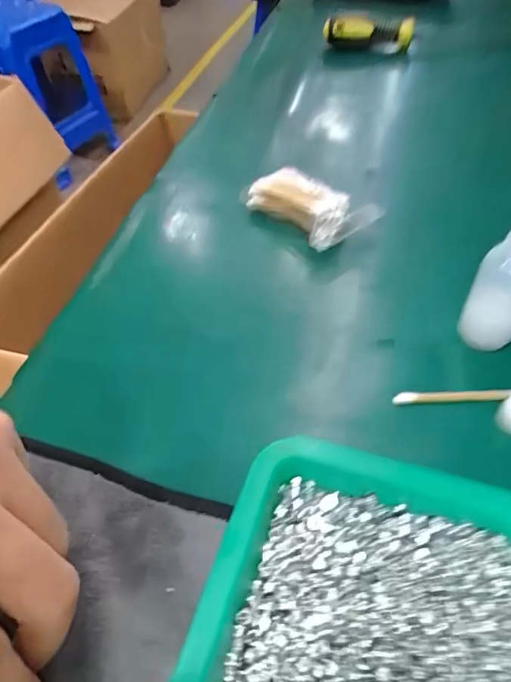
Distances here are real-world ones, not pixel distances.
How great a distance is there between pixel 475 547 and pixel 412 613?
3.7 cm

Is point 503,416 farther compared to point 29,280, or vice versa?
point 29,280

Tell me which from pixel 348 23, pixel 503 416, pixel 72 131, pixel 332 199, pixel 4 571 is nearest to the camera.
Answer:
pixel 4 571

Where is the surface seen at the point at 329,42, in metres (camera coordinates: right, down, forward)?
(0.089, -0.357, 0.569)

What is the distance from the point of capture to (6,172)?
4.032ft

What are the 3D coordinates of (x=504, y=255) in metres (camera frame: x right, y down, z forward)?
(0.127, -0.043, 0.242)

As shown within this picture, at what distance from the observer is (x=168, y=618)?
0.191 metres

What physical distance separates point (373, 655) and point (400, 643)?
1.1 cm

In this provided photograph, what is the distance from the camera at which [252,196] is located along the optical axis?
1.190ft

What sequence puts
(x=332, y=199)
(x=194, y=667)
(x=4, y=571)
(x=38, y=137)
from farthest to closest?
(x=38, y=137), (x=332, y=199), (x=194, y=667), (x=4, y=571)

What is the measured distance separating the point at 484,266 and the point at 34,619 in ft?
0.827

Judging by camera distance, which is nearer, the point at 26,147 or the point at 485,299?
the point at 485,299

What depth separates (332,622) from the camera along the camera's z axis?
18.1 cm

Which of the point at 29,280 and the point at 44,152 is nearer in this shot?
the point at 44,152

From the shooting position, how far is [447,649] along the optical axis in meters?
0.176

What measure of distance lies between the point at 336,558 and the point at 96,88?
1678 mm

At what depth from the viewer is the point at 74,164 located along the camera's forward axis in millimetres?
1573

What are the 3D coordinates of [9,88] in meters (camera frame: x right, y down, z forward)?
(-0.539, -0.552, 1.040)

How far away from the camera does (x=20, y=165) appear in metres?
1.202

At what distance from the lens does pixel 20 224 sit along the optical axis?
1342 mm

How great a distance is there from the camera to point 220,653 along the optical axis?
174 millimetres

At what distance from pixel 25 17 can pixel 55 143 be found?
0.573 meters

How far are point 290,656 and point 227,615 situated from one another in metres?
0.027
